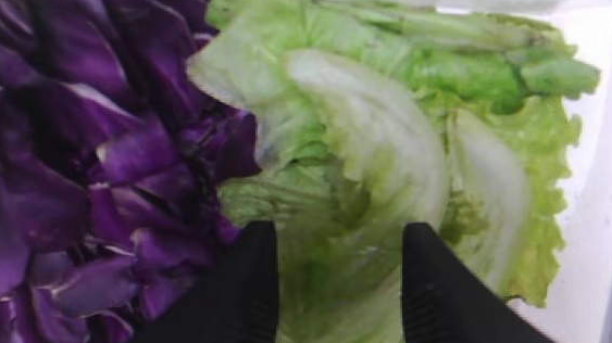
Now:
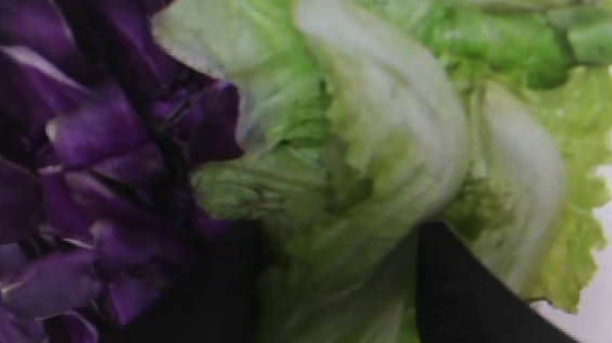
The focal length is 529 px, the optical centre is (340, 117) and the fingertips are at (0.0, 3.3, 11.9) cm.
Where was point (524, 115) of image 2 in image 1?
[490, 136]
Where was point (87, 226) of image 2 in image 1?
[128, 234]
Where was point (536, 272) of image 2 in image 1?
[512, 273]
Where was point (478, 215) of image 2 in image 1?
[458, 222]
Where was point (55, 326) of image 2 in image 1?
[94, 324]
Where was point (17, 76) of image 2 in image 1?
[78, 107]
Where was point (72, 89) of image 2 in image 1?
[124, 118]
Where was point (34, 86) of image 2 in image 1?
[91, 115]
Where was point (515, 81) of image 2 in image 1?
[481, 109]
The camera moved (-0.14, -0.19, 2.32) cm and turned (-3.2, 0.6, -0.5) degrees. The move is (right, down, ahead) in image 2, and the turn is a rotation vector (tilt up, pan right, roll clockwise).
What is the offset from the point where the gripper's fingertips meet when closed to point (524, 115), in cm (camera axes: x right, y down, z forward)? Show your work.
Same point in image 1: (490, 136)
Lens distortion: small
Without the rotation = (490, 136) rotated by (3.2, -0.6, 0.5) degrees = (484, 108)
Shift in x = 484 - 524 = -40 px
Pixels from centre = 484 - 340 = 144 px
Depth = (focal length * move right - pixels from centre * move ahead) / shift = (529 * (-0.14) - 144 * 2.32) / (-40) = (-74.06 - 334.08) / (-40) = -408.14 / (-40) = 10.2 cm
Right of the camera = (x - centre x) * depth / focal length = (524 - 340) * 10.2 / 529 = 3.5 cm
Down from the camera = (y - centre y) * depth / focal length = (115 - 117) * 10.2 / 529 = 0.0 cm
Offset = (right, down, depth) - fingertips = (3.5, 0.0, 10.2) - (0.0, 3.3, 11.9) = (3.5, -3.3, -1.7) cm
Between the fingers? no
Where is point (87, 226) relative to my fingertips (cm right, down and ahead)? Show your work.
Same point in image 1: (128, 234)
Lens distortion: small
Without the rotation = (128, 234) rotated by (3.2, -0.6, 0.5) degrees = (123, 202)
Shift in x = 123 - 87 = 36 px
Pixels from centre = 123 - 340 = -217 px
Depth = (focal length * move right - pixels from centre * move ahead) / shift = (529 * (-0.14) - (-217) * 2.32) / 36 = (-74.06 - (-503.44)) / 36 = 429.38 / 36 = 11.9 cm
Right of the camera = (x - centre x) * depth / focal length = (87 - 340) * 11.9 / 529 = -5.7 cm
Down from the camera = (y - centre y) * depth / focal length = (226 - 117) * 11.9 / 529 = 2.5 cm
Offset = (right, down, depth) - fingertips = (-5.7, 2.5, 11.9) - (0.0, 3.3, 11.9) = (-5.7, -0.8, 0.0) cm
Between the fingers? no
